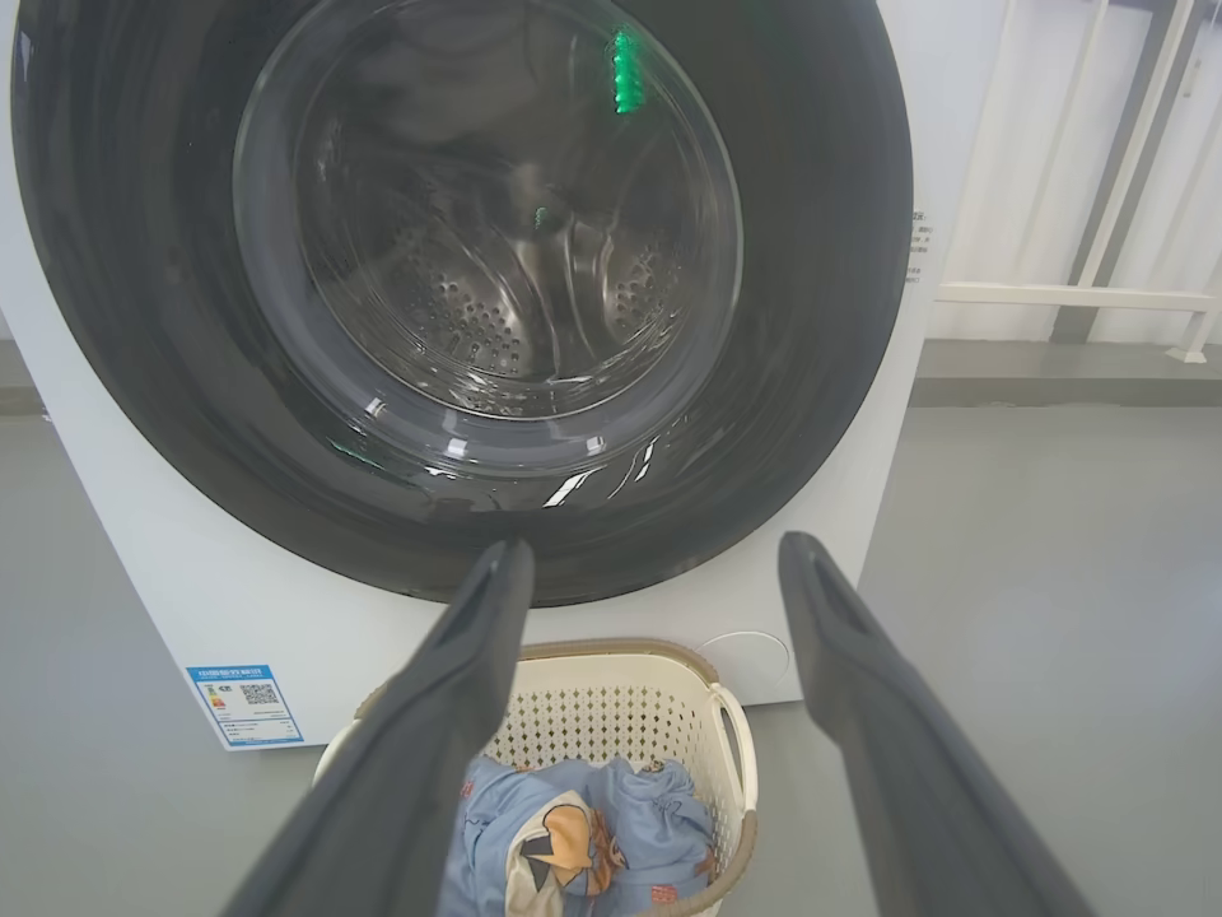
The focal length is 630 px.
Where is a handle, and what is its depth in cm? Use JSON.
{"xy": [726, 698], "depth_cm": 47.5}
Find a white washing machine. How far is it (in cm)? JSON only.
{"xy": [465, 269], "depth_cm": 41.9}
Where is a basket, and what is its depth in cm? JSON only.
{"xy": [618, 698], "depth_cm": 54.6}
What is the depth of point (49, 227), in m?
0.304
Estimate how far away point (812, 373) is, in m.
0.392
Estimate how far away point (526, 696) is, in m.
0.531
